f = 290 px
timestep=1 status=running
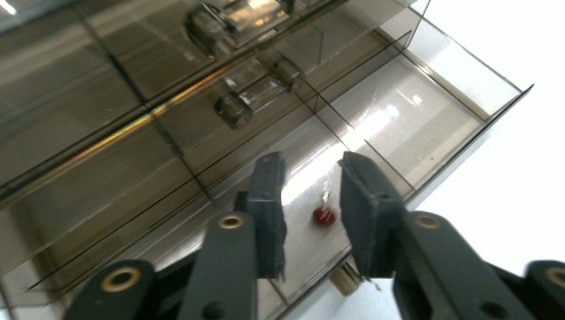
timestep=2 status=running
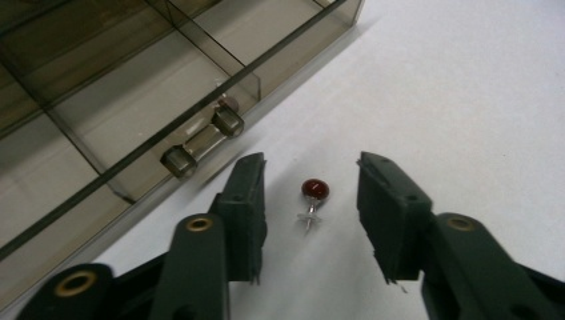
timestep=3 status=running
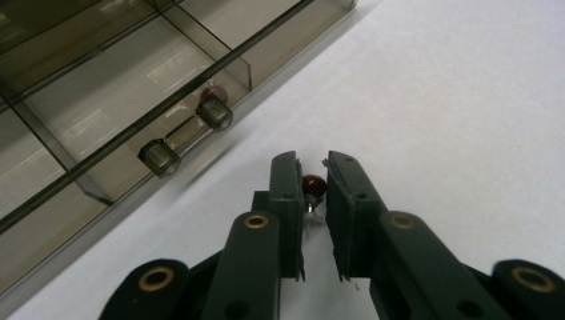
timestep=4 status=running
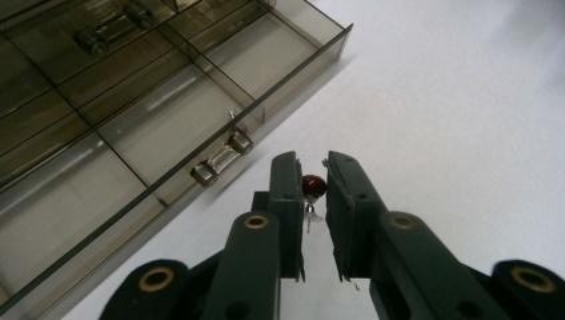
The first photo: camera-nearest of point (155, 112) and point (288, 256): Point (155, 112).
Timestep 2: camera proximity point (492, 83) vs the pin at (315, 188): The pin at (315, 188).
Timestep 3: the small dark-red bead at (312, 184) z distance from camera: 0.089 m.
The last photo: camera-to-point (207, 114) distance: 0.175 m.
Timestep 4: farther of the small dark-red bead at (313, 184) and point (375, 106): Point (375, 106).
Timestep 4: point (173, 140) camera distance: 0.166 m.
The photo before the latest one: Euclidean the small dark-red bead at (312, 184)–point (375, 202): 0.023 m.
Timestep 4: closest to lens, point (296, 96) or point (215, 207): Point (215, 207).
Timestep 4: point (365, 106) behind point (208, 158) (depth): 0.046 m.
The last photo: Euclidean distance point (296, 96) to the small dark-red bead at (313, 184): 0.111 m.
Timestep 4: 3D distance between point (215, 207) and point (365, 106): 0.115 m.
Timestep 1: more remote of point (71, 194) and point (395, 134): Point (395, 134).
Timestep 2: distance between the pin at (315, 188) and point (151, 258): 0.070 m.
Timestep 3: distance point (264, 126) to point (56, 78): 0.093 m.
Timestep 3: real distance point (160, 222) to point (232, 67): 0.062 m.
